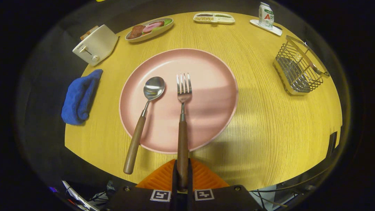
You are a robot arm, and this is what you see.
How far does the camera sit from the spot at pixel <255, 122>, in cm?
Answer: 15.7
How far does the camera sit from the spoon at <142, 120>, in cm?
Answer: 15.8
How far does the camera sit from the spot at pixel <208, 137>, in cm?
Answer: 14.9
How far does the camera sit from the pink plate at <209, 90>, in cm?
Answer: 18.1
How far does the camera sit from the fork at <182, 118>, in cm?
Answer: 15.6
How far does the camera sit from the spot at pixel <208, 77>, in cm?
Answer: 18.8
